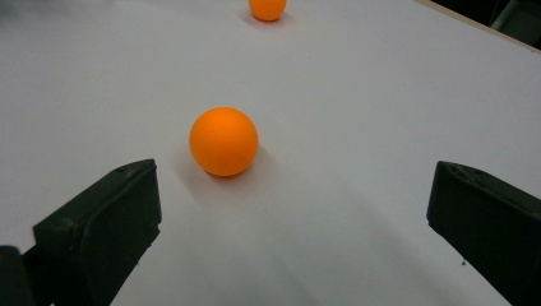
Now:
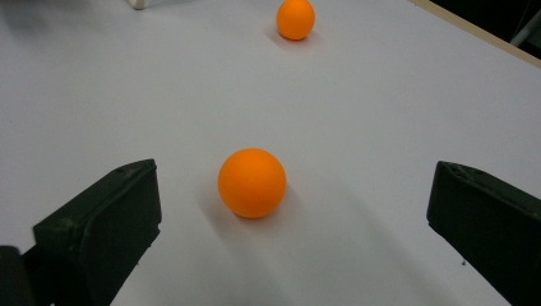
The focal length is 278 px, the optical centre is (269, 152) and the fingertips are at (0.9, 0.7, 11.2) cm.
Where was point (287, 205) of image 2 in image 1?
[262, 164]
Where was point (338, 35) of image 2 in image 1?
[311, 15]
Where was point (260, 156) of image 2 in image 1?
[232, 114]
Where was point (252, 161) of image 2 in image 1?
[224, 119]
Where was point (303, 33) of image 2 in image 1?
[275, 13]
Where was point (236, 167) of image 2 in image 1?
[209, 126]
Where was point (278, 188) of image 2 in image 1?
[251, 145]
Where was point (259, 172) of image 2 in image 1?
[232, 131]
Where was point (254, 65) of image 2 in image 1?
[228, 44]
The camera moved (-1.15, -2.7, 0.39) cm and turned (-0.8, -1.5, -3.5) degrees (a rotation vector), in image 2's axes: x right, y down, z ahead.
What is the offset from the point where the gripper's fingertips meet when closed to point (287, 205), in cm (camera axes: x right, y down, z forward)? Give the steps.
In image 1: (262, 164)
Lens distortion: small
Corrected for the turn = (262, 164) rotated by (0.8, 1.5, 3.5) degrees = (269, 160)
Disparity in y = 160 - 205 = -45 px
Pixels from centre = 160 - 152 = 8 px
Depth = (focal length * move down - pixels from centre * move ahead) / disparity = (278 * (-2.7) - 8 * 0.39) / (-45) = (-750.6 - 3.12) / (-45) = -753.72 / (-45) = 16.7 cm
Right of the camera = (x - centre x) * depth / focal length = (287 - 269) * 16.7 / 278 = 1.1 cm
Down from the camera = (y - centre y) * depth / focal length = (205 - 152) * 16.7 / 278 = 3.2 cm
From the fingertips = (right, down, depth) - fingertips = (1.1, 3.2, 16.7) - (0.9, 0.7, 11.2) = (0.2, 2.5, 5.5) cm
Between the fingers? no
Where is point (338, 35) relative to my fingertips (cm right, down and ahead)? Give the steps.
In image 1: (311, 15)
Lens distortion: small
Corrected for the turn = (311, 15) rotated by (0.8, 1.5, 3.5) degrees = (327, 13)
Disparity in y = 13 - 35 = -22 px
Pixels from centre = 13 - 152 = -139 px
Depth = (focal length * move down - pixels from centre * move ahead) / disparity = (278 * (-2.7) - (-139) * 0.39) / (-22) = (-750.6 - (-54.21)) / (-22) = -696.39 / (-22) = 31.7 cm
Right of the camera ~ 7.9 cm
Down from the camera ~ -13.5 cm
From the fingertips = (right, down, depth) - fingertips = (7.9, -13.5, 31.7) - (0.9, 0.7, 11.2) = (7.0, -14.2, 20.5) cm
Between the fingers? no
